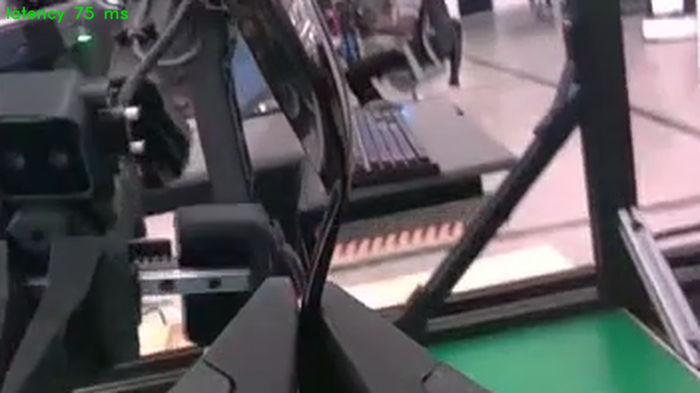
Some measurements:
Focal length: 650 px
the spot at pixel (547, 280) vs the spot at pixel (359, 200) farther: the spot at pixel (359, 200)
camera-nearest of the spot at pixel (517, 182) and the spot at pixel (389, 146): the spot at pixel (517, 182)
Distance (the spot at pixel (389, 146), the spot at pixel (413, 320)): 20 inches
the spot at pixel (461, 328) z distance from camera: 28 inches
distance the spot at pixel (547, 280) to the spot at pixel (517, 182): 5 inches
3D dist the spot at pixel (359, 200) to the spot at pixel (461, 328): 15 inches
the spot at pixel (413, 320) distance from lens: 27 inches
